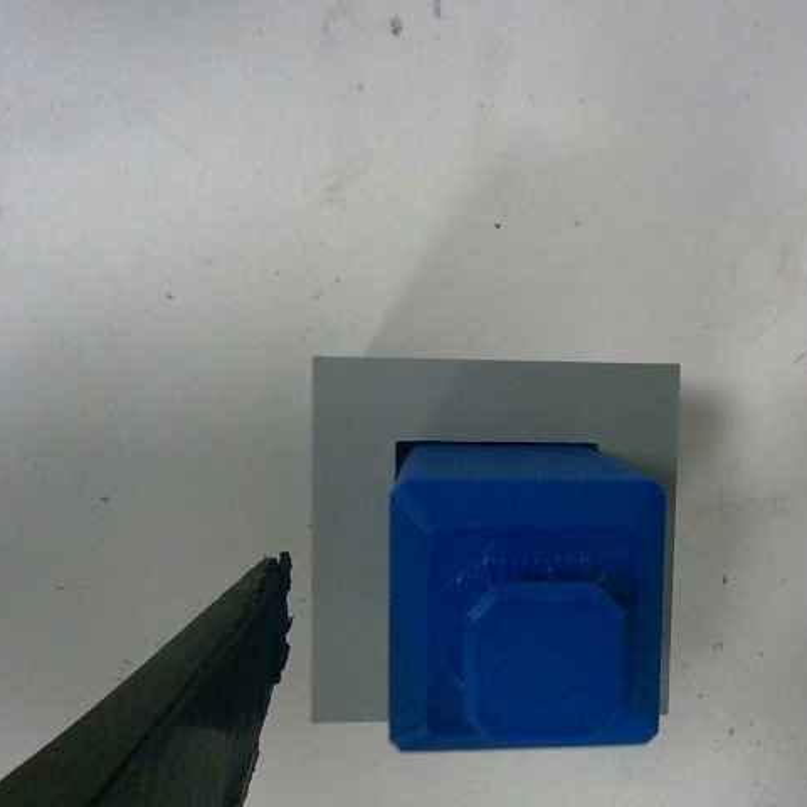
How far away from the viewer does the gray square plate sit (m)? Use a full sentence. The camera is separated from the gray square plate by 0.162 metres.
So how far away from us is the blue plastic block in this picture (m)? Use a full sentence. In camera coordinates, the blue plastic block has a depth of 0.094 metres.
